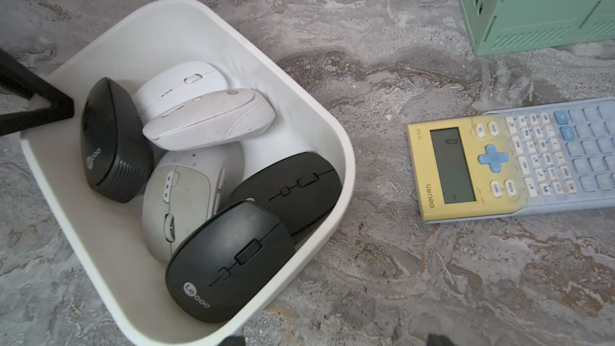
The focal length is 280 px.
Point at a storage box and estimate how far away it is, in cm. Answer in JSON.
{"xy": [172, 31], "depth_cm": 24.7}
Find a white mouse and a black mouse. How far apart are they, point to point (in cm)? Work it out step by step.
White mouse: at (225, 116), depth ~ 22.0 cm
Black mouse: at (225, 261), depth ~ 17.0 cm
Difference in the image plane ~ 9.4 cm
Depth difference = 22.0 - 17.0 = 5.0 cm
Total distance = sqrt(difference in the image plane**2 + depth difference**2) = sqrt(9.4**2 + 5.0**2) = 10.6 cm
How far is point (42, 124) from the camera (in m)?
0.20
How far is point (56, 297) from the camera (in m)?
0.23
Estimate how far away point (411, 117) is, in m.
0.26
